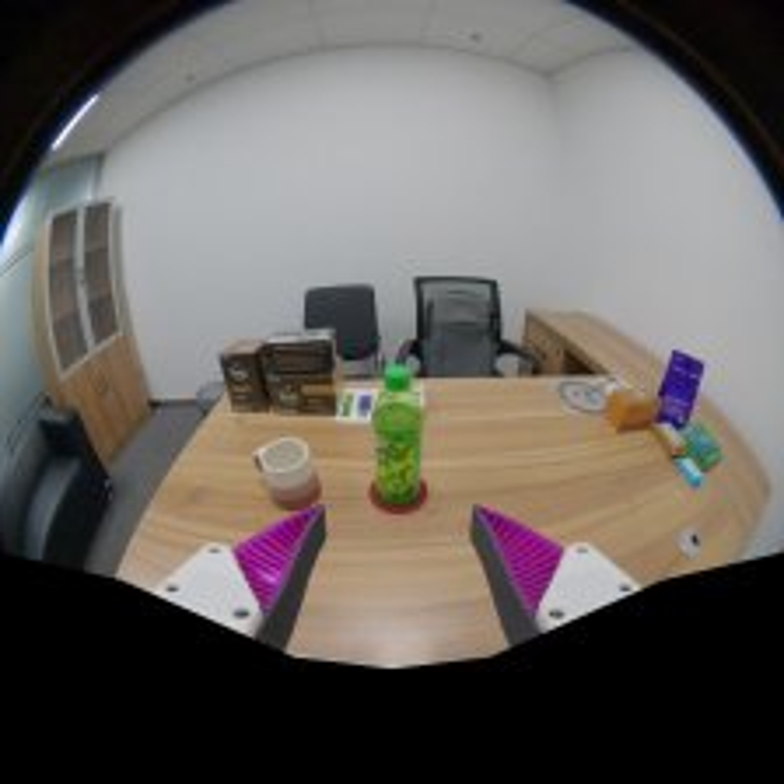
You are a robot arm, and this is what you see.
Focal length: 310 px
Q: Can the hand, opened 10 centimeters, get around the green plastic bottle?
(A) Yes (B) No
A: A
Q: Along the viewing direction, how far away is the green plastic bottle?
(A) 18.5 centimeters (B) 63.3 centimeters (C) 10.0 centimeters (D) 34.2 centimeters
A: D
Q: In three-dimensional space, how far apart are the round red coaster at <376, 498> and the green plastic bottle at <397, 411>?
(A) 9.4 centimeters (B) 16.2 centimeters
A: B
